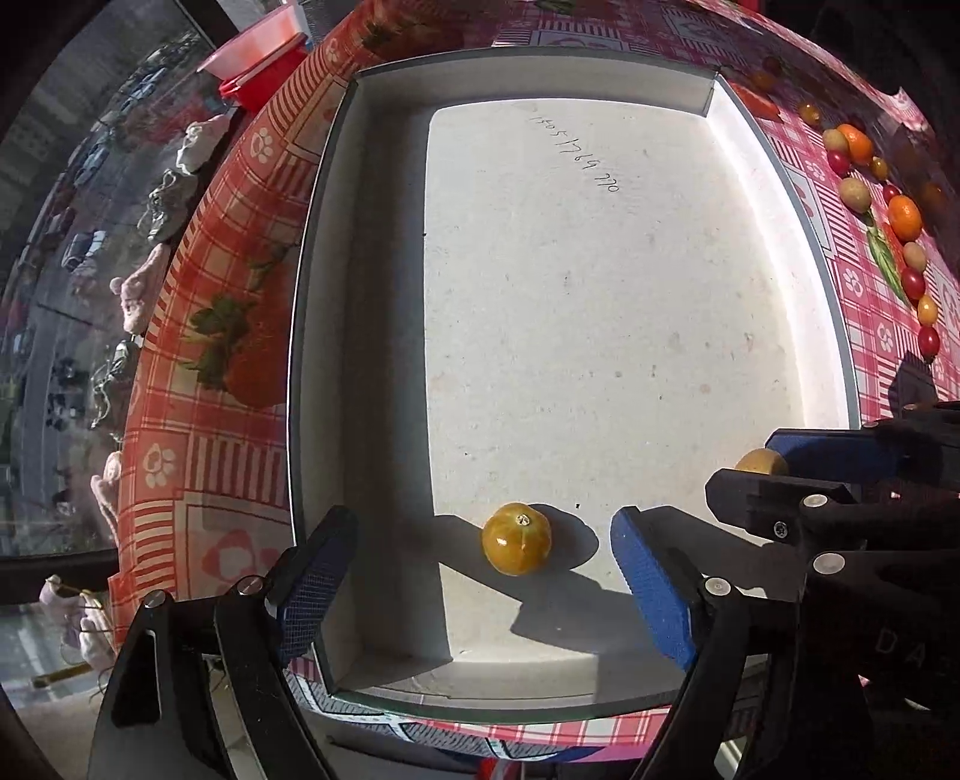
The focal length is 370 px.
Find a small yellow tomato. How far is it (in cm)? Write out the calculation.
Position in the image: (516, 539)
Edge pixels: (484, 524), (548, 556)
Apparent span = √((548 − 484)² + (556 − 524)²) = 72 px
True span ≈ 2.4 cm
Distance = focal length × true span / apparent span = 370 × 2.4 / 72 = 12.3 cm
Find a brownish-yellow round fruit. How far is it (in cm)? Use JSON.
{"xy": [760, 461], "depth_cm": 10.7}
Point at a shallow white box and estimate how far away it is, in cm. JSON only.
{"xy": [312, 312], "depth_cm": 12.4}
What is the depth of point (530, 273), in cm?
14.1
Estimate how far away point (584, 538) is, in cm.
12.8
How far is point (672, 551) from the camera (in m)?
0.085
